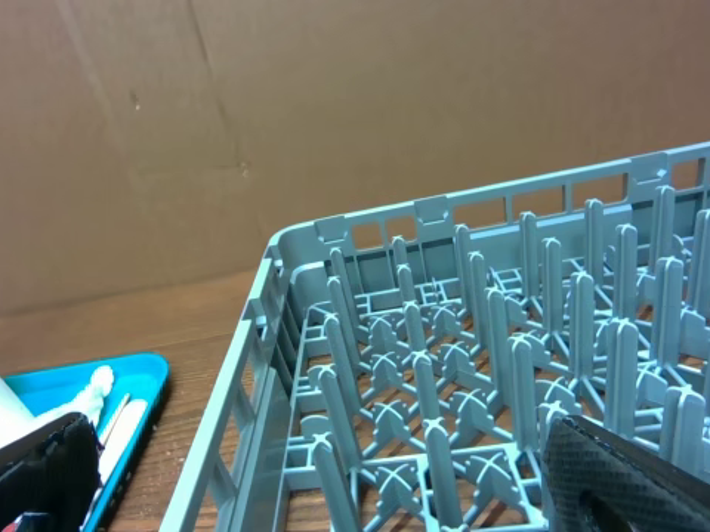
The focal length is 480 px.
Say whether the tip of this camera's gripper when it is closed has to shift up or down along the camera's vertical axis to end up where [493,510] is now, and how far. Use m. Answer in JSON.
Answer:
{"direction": "down", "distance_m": 0.101}

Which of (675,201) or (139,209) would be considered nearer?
(675,201)

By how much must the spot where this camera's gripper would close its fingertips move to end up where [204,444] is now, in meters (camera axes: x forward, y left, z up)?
(0.126, 0.064, -0.049)

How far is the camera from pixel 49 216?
2.006 ft

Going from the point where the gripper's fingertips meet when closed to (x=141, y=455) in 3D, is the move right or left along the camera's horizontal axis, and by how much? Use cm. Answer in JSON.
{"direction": "left", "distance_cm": 16.1}

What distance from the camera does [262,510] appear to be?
26.1 centimetres

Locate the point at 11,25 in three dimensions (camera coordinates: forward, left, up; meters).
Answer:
(0.507, 0.386, 0.270)

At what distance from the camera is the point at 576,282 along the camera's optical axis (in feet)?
1.052

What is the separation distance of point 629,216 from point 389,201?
262 mm

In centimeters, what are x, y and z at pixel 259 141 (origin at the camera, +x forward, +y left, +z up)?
(56.9, 11.5, 15.0)

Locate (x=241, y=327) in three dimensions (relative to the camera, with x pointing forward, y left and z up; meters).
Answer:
(0.308, 0.074, -0.040)

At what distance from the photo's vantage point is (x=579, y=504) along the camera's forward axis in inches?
3.43

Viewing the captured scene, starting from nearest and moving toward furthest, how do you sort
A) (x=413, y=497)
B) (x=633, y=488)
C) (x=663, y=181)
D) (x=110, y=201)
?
1. (x=633, y=488)
2. (x=413, y=497)
3. (x=663, y=181)
4. (x=110, y=201)

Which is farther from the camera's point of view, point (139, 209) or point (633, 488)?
point (139, 209)

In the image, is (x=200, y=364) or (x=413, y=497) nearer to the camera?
(x=413, y=497)

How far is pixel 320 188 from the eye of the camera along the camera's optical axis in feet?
1.953

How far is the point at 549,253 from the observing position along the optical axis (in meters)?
0.365

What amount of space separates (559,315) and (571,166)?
27.5 centimetres

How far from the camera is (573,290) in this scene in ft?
1.069

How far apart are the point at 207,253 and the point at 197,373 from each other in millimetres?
225

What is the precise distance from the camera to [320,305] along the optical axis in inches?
18.56

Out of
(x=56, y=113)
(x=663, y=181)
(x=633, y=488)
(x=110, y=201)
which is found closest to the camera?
(x=633, y=488)

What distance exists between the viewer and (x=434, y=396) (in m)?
0.271

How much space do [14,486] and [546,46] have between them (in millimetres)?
589

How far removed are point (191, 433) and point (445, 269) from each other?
0.271m

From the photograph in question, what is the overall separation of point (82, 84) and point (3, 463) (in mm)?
592

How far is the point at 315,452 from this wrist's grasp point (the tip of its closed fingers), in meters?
0.137
